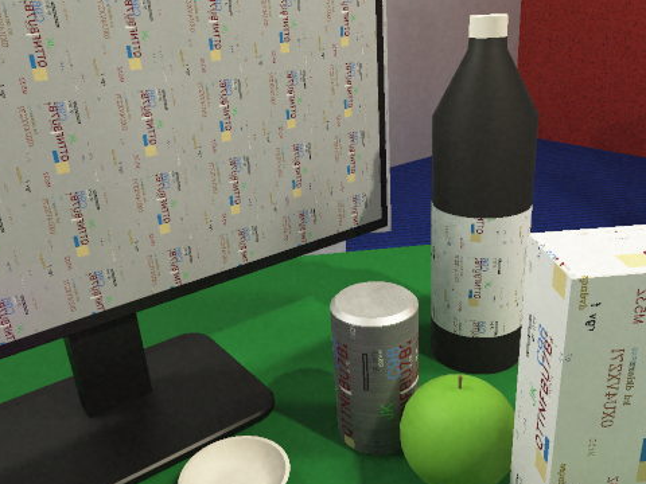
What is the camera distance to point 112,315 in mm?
496

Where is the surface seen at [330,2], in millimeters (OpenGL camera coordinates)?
(7, 212, -533)

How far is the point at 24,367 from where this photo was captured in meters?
0.621

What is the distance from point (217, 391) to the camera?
0.542 metres

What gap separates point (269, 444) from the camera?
460 mm

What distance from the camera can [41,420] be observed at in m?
0.524

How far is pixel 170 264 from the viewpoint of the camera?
0.513 m

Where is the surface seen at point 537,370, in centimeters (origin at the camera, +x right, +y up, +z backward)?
(12.0, -7.1, -33.0)

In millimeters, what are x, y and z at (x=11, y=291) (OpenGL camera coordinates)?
(-223, -35, -445)

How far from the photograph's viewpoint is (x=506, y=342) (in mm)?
544

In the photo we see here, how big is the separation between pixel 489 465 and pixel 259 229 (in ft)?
0.932

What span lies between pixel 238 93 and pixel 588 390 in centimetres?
35.2

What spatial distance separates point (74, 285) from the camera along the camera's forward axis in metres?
0.471

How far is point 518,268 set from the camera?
52.0cm
